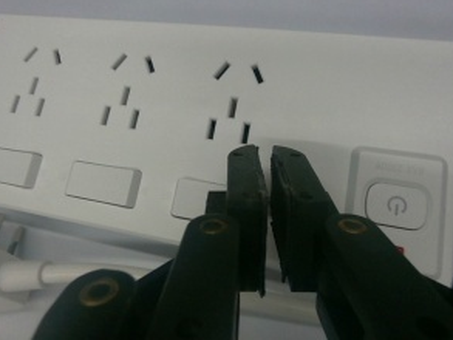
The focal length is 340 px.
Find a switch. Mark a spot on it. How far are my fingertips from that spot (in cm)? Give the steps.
Where the fingertips would meet: at (260, 179), depth ≈ 11.2 cm
Switch: at (8, 166), depth ≈ 13.5 cm
Ahead = object depth - fingertip depth = 13.5 - 11.2 = 2.3 cm
Right of the fingertips ≈ -10.0 cm
Down from the fingertips ≈ -0.4 cm
Distance = √(ahead² + right² + down²) = √(2.3² + (-10.0)² + (-0.4)²) = 10.3 cm
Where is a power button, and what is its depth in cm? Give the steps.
Location: (395, 203)
Edge pixels: (393, 226), (399, 185)
Size in the image = √((399 - 393)² + (226 - 185)²) = 41 px
Actual size ≈ 1.3 cm
Depth = focal length × actual size / size in the image = 340 × 1.3 / 41 = 10.8 cm
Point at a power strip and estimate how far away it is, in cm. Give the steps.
Location: (95, 113)
Edge pixels: (178, 240), (209, 26)
Size in the image = √((209 - 178)² + (240 - 26)²) = 216 px
Actual size ≈ 8.3 cm
Depth = focal length × actual size / size in the image = 340 × 8.3 / 216 = 13.1 cm
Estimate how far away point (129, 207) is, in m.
0.120
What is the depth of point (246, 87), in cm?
12.3
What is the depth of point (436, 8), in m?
0.142
